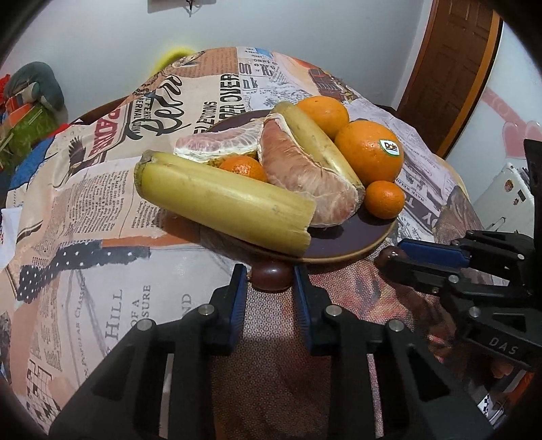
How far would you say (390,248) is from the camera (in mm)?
127

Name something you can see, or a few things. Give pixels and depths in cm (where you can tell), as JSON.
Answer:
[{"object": "Dole sticker", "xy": [390, 148], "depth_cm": 14.1}, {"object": "dark plate", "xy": [341, 246], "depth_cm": 13.3}, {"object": "wooden door", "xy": [451, 68]}, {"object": "small dark brown fruit", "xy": [271, 275], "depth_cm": 11.4}, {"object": "newspaper-print cloth", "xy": [102, 209], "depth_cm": 13.2}]

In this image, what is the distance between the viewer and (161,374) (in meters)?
0.053

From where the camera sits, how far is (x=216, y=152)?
0.504ft

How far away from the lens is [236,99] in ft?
1.099

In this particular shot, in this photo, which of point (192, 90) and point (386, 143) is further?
point (192, 90)

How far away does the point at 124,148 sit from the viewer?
17.7 cm

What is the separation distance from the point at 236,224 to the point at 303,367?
3.33 inches

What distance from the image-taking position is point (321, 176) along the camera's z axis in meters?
0.133

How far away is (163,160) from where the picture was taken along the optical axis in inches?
4.04

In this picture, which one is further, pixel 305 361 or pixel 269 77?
pixel 269 77

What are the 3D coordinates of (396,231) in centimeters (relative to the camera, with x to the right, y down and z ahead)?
(10.5, 1.1, 15.3)

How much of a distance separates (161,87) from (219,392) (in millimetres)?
440

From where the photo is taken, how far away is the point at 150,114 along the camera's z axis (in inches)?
10.85

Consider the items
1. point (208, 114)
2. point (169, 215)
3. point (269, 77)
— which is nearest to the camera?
point (169, 215)

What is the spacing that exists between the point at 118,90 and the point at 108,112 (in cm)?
65.7

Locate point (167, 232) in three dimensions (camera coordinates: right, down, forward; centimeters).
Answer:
(-7.2, 0.9, 13.1)
